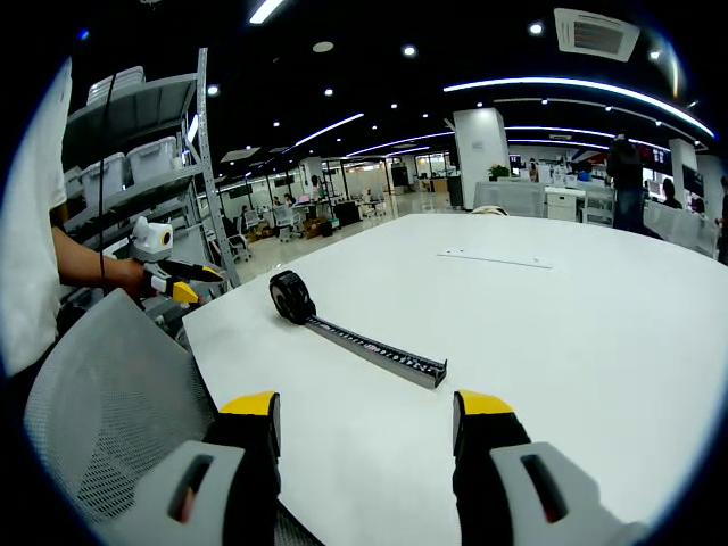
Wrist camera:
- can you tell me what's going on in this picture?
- a gripper with yellow-tipped fingers faces a white table with a partly extended tape measure on it, in a large open office with people and desks in the background.
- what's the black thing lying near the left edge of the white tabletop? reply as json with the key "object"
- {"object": "tape measure"}
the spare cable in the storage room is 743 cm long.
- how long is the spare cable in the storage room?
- the spare cable is 743 cm long.
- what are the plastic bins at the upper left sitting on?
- the plastic bins are sitting on a grey metal shelving unit.
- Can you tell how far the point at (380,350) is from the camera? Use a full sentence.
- The range from the camera to the point at (380,350) is 0.29 m.
